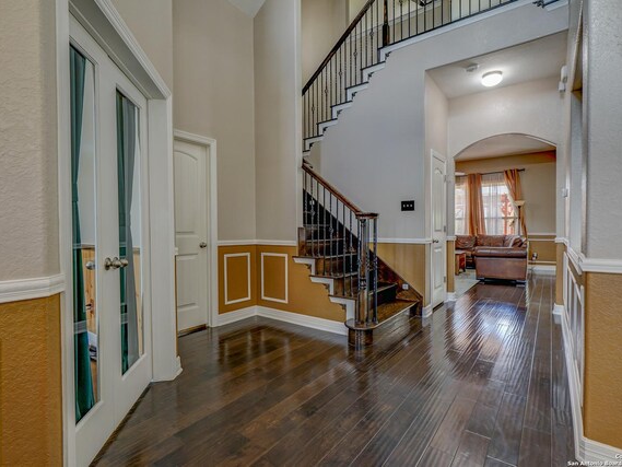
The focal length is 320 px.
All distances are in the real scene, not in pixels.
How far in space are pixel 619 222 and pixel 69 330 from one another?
238cm

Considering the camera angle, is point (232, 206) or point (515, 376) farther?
point (232, 206)

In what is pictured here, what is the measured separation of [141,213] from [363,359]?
2.12 m

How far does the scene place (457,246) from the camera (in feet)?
30.3

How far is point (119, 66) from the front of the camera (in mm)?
1914

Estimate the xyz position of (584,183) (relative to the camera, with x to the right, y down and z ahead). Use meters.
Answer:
(1.42, -0.26, 1.68)

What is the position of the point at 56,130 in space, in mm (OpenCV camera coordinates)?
(-894, -360, 1134)

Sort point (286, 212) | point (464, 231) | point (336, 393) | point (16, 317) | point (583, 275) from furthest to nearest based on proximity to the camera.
point (464, 231)
point (286, 212)
point (336, 393)
point (583, 275)
point (16, 317)

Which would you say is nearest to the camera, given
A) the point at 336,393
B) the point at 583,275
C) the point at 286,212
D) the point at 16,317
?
the point at 16,317

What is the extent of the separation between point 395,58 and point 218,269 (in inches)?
140

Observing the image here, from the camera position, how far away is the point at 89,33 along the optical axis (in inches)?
62.5

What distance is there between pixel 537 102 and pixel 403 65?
76.5 inches

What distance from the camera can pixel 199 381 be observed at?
2391mm

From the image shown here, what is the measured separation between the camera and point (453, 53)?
3.88 m

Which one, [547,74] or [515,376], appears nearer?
[515,376]

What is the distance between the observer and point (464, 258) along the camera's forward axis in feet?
26.8

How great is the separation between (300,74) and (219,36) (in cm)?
104

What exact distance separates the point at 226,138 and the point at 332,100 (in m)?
2.04

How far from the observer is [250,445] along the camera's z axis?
5.50 feet

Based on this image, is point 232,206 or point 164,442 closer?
point 164,442

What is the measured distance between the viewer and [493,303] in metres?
4.85

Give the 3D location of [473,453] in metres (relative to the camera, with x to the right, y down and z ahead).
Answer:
(0.82, 1.10, 1.62)

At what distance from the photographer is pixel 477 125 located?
4841mm
